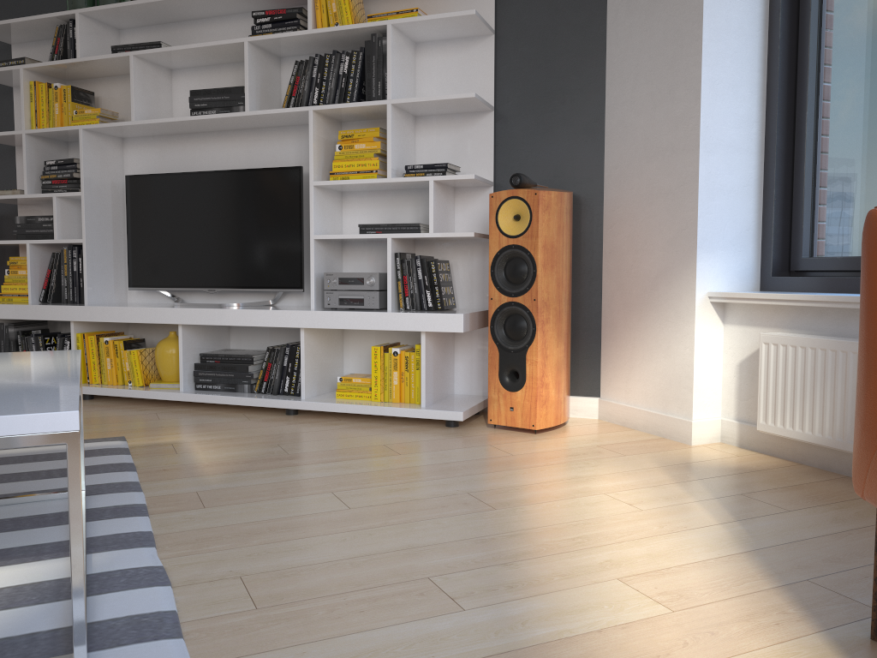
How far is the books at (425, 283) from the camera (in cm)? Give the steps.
Endpoints: (421, 255), (428, 310)
Actual size ≈ 26.1 cm
Apparent size = √((428 − 421)² + (310 − 255)²) = 55 px
Focal length ≈ 760 px
Distance from the camera = focal length × actual size / apparent size = 760 × 26.1 / 55 = 360.7 cm
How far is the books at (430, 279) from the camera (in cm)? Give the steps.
Endpoints: (427, 256), (432, 310)
Actual size ≈ 25.5 cm
Apparent size = √((432 − 427)² + (310 − 256)²) = 54 px
Distance from the camera = focal length × actual size / apparent size = 760 × 25.5 / 54 = 358.9 cm
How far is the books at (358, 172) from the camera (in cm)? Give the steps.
Endpoints: (330, 171), (386, 173)
Actual size ≈ 27.2 cm
Apparent size = √((386 − 330)² + (173 − 171)²) = 56 px
Distance from the camera = focal length × actual size / apparent size = 760 × 27.2 / 56 = 369.1 cm
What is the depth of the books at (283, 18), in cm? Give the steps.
Endpoints: (254, 19), (307, 18)
Actual size ≈ 26.1 cm
Apparent size = √((307 − 254)² + (19 − 18)²) = 53 px
Distance from the camera = focal length × actual size / apparent size = 760 × 26.1 / 53 = 374.3 cm
